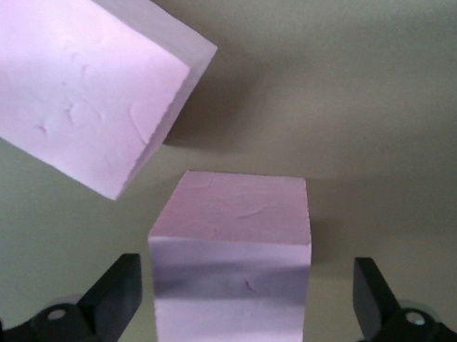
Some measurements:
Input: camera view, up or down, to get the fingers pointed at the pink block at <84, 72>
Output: Up
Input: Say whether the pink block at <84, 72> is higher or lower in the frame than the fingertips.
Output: Higher
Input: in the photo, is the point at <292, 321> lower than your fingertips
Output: Yes
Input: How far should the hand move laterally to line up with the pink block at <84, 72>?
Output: Left by 5.0 cm
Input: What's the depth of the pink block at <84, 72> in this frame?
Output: ~11.6 cm
